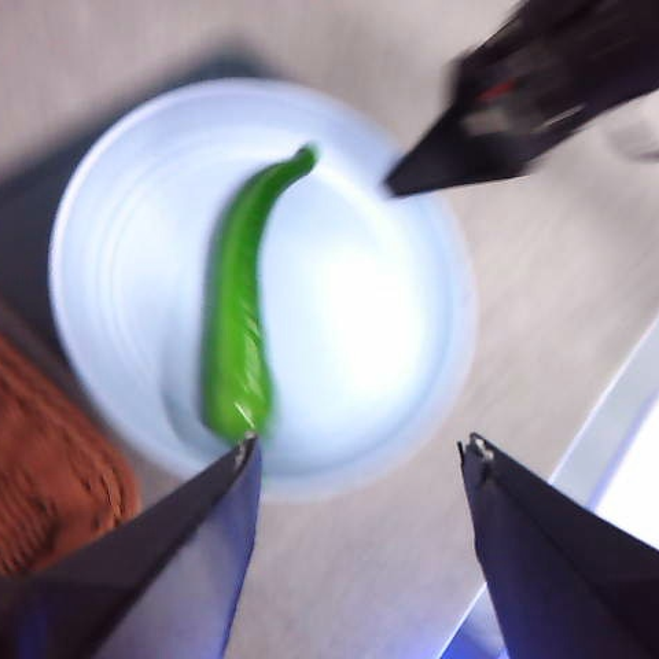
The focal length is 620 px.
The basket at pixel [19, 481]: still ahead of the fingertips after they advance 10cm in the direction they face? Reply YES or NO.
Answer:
YES
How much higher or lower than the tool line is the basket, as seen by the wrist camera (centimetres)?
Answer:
down by 12.2cm
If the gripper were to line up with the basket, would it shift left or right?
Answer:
left
